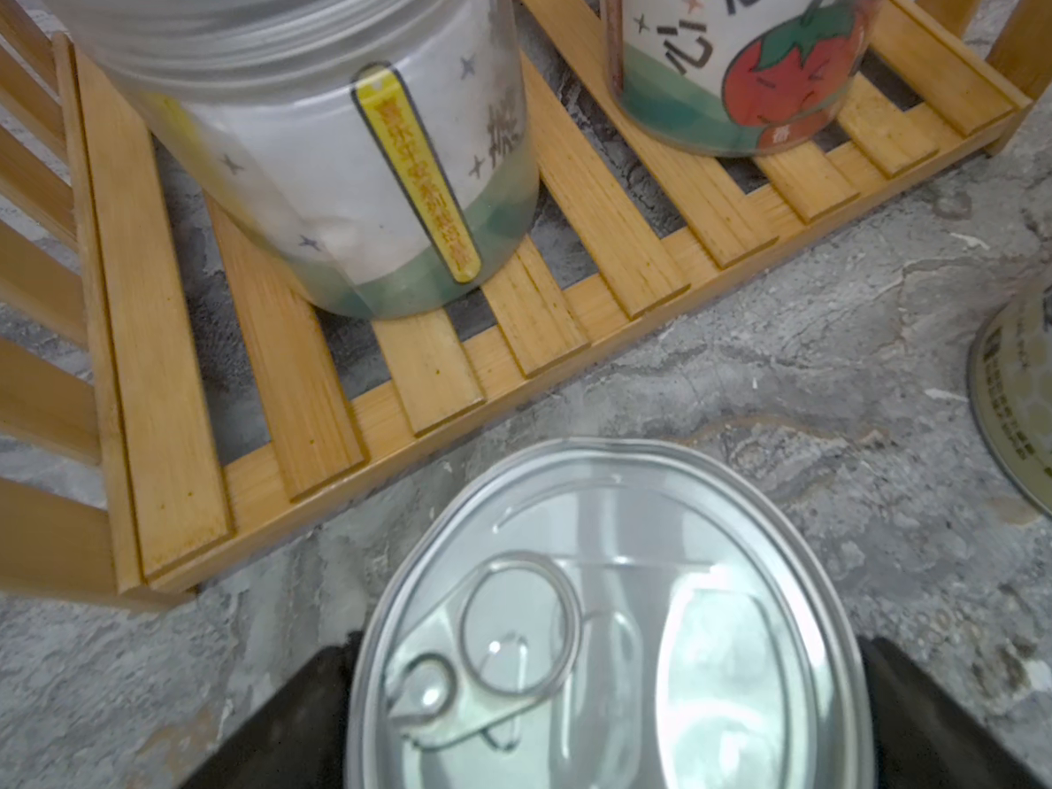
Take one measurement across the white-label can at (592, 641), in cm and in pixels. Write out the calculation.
Physical size ≈ 7.2 cm
Edges: (364, 641), (856, 641)
Size in pixels = 856 − 364 = 492 px
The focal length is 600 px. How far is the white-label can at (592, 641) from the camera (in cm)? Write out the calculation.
Distance = focal length × physical size ÷ size in pixels = 600 × 7.2 ÷ 492 = 8.8 cm
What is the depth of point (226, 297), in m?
0.192
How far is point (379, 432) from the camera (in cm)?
14.7
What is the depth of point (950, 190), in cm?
19.8
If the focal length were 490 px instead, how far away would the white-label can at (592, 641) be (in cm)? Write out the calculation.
Distance = focal length × physical size ÷ size in pixels = 490 × 7.2 ÷ 492 = 7.2 cm
